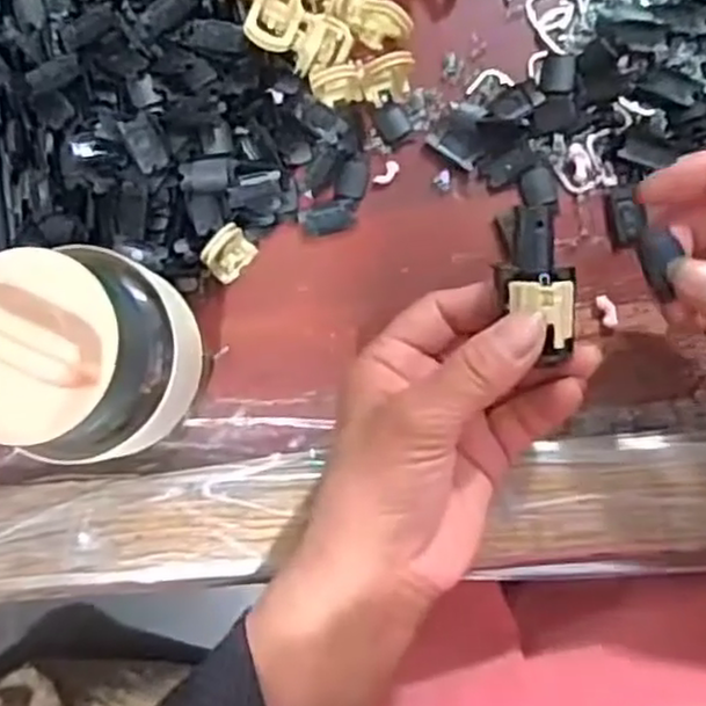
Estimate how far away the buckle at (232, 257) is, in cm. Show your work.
Endpoints: (244, 231), (207, 270)
Real size ≈ 2.3 cm
Apparent size = sqrt((244 - 207)^2 + (270 - 231)^2) = 54 px
Focal length ≈ 780 px
Distance = focal length * real size / apparent size = 780 * 2.3 / 54 = 33.2 cm
